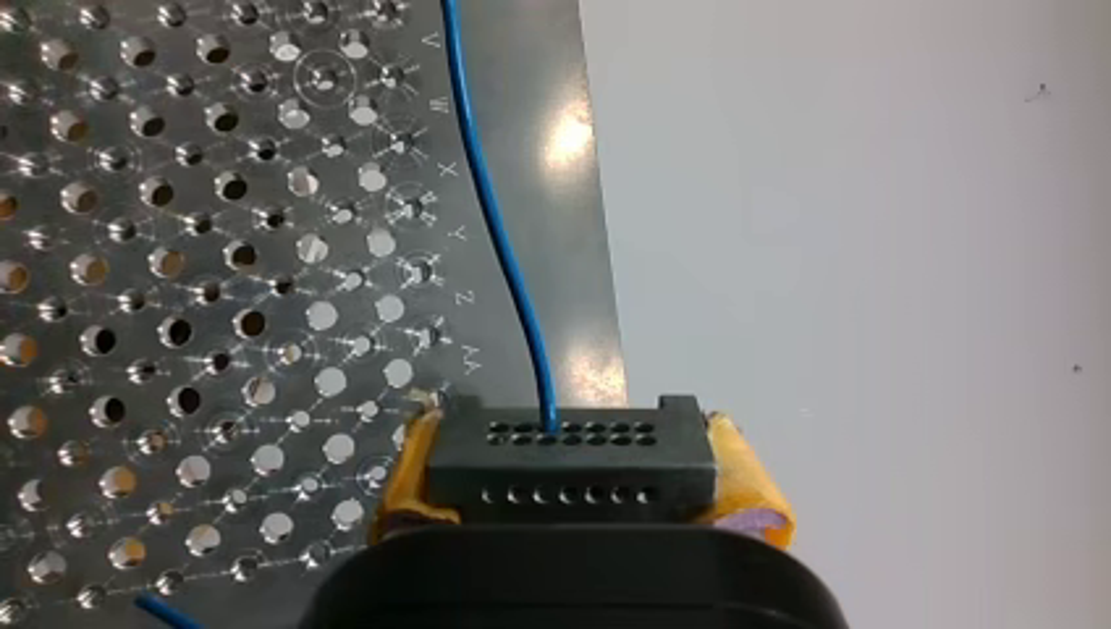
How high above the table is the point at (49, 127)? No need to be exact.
The point at (49, 127) is 0 cm above the table.
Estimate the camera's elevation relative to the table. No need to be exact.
The lens's height over the table is 25 cm.
